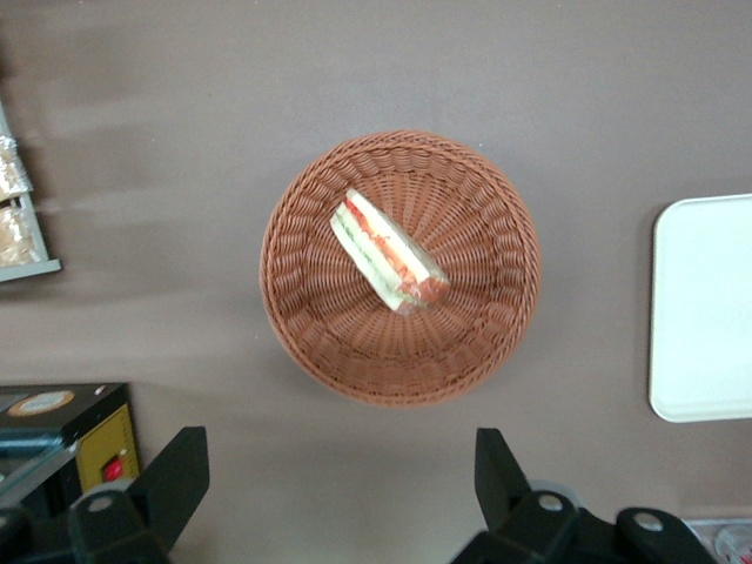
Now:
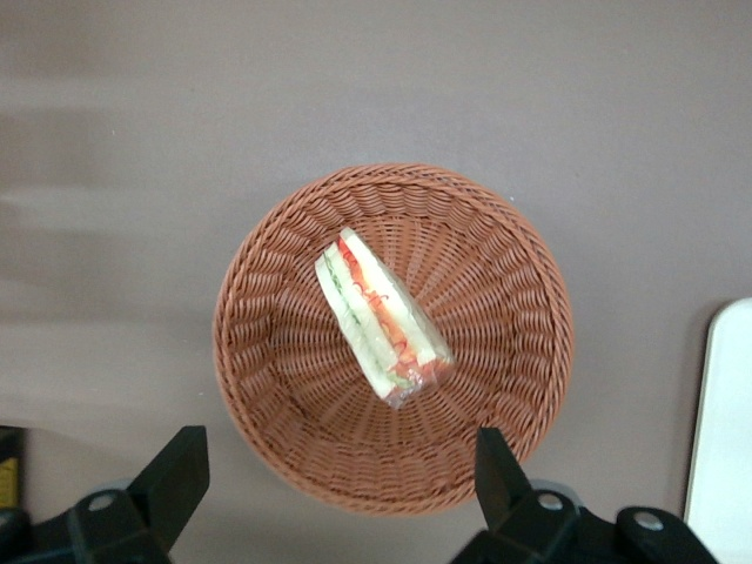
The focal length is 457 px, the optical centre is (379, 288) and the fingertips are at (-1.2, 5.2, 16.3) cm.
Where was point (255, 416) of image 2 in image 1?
[302, 345]
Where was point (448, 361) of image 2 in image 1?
[442, 280]
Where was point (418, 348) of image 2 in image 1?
[416, 272]
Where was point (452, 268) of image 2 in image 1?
[439, 209]
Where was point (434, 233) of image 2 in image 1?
[420, 183]
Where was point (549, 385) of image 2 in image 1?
[524, 290]
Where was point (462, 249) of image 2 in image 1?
[444, 193]
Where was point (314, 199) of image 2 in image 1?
[322, 170]
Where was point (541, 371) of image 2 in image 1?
[517, 280]
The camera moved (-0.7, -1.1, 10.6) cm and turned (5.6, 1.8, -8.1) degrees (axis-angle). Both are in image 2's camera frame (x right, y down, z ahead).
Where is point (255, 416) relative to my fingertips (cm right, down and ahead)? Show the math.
Match in image 1: (302, 345)
Lens distortion: small
Corrected for the turn = (302, 345) rotated by (-5.6, -1.8, 8.1) degrees = (275, 379)
Disparity in y = 379 − 416 = -37 px
Pixels from centre = 379 − 288 = 91 px
Depth = (focal length × move down − pixels from centre × move ahead) ÷ disparity = (457 × (-1.1) − 91 × 10.6) ÷ (-37) = (-502.7 − 964.6) ÷ (-37) = -1467.3 ÷ (-37) = 39.7 cm
Right of the camera = (x − centre x) × depth ÷ focal length = (255 − 379) × 39.7 ÷ 457 = -10.8 cm
Down from the camera = (y − centre y) × depth ÷ focal length = (416 − 288) × 39.7 ÷ 457 = 11.1 cm
Offset = (right, down, depth) − fingertips = (-10.8, 11.1, 39.7) − (-1.2, 5.2, 16.3) = (-9.6, 5.9, 23.4) cm
Between the fingers? no
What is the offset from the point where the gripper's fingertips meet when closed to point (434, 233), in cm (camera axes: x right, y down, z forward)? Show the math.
Match in image 1: (420, 183)
Lens distortion: small
Corrected for the turn = (420, 183) rotated by (-5.6, -1.8, 8.1) degrees = (416, 235)
Disparity in x = 416 − 434 = -18 px
Pixels from centre = 416 − 379 = 37 px
Depth = (focal length × move right − pixels from centre × move ahead) ÷ disparity = (457 × (-0.7) − 37 × 10.6) ÷ (-18) = (-319.9 − 392.2) ÷ (-18) = -712.1 ÷ (-18) = 39.6 cm
Right of the camera = (x − centre x) × depth ÷ focal length = (434 − 379) × 39.6 ÷ 457 = 4.8 cm
Down from the camera = (y − centre y) × depth ÷ focal length = (233 − 288) × 39.6 ÷ 457 = -4.8 cm
Offset = (right, down, depth) − fingertips = (4.8, -4.8, 39.6) − (-1.2, 5.2, 16.3) = (6.0, -10.0, 23.3) cm
Between the fingers? no
